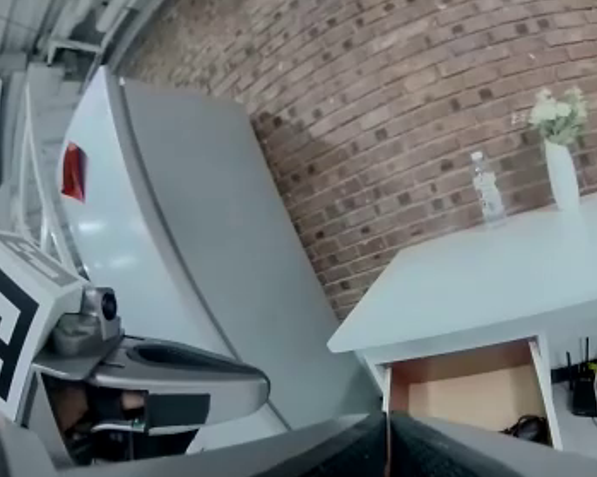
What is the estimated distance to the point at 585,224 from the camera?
1.068 ft

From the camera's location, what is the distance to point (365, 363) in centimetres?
105.3

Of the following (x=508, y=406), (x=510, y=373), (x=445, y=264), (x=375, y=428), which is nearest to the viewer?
(x=375, y=428)

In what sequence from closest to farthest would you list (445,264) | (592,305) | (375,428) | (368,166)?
(375,428), (592,305), (445,264), (368,166)

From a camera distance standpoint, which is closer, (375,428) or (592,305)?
(375,428)

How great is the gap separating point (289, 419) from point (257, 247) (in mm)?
507

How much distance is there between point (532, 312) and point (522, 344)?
0.17 metres

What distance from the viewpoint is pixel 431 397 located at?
0.42 metres

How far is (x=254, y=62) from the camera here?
1027mm

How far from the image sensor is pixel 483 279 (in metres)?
0.36

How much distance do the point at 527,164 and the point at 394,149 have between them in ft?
1.44

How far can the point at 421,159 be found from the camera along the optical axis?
776 millimetres

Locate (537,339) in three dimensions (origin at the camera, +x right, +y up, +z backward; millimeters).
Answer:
(361, -150, -265)

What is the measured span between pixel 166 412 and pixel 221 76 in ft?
4.32

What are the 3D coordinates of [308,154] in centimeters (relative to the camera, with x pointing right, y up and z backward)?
(2.9, 31.2, -98.7)

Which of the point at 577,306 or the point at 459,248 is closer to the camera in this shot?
the point at 577,306

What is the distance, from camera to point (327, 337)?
919 mm

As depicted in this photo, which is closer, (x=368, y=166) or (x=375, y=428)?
(x=375, y=428)

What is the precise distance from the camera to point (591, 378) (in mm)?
448

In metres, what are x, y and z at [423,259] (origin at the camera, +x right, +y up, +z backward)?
(0.330, -0.049, -0.640)

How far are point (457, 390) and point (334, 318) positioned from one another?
63.7cm

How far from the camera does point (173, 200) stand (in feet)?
2.10

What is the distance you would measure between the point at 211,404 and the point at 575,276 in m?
0.43
